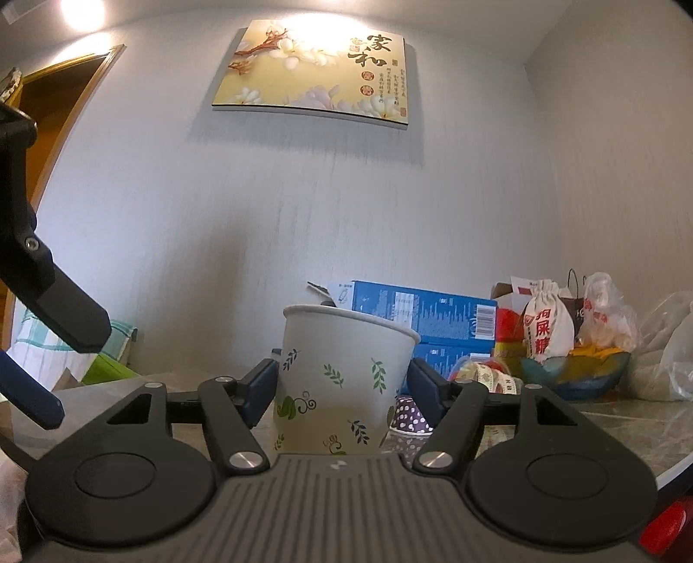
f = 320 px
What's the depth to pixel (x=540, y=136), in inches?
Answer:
43.4in
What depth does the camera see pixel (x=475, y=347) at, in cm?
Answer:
61.7cm
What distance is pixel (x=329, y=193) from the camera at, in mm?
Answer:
932mm
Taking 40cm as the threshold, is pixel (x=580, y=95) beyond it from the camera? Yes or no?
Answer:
yes
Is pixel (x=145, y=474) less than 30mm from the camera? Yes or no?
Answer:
no
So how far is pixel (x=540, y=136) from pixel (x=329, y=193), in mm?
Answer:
996mm
